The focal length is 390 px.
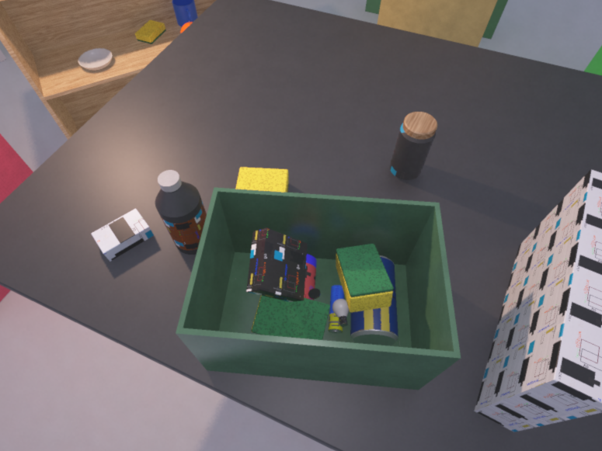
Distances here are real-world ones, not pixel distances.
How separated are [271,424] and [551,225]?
1099 mm

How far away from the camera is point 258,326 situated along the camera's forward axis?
50.2 cm

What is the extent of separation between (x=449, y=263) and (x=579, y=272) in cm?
23.5

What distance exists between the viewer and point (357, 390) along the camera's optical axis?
0.546 meters

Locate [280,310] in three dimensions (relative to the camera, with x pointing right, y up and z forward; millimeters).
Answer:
(-27, -111, 511)

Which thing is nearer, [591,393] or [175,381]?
[591,393]

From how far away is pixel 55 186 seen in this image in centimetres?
74.1

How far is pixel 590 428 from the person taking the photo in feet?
1.713

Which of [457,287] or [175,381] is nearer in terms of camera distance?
[457,287]

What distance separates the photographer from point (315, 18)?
1.066m

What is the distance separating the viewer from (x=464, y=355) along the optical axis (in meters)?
0.573

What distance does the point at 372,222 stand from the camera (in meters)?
0.553

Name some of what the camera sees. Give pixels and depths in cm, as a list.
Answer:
- jar (413, 145): 67.1 cm
- bottle (181, 211): 56.6 cm
- sponge (290, 318): 51.0 cm
- box (122, 234): 64.9 cm

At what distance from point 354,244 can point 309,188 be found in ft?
0.592

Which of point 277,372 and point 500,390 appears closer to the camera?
point 500,390

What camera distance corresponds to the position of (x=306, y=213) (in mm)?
547

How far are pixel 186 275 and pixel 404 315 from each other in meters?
0.353

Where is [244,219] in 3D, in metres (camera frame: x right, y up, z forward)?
(-0.084, 0.009, 0.574)
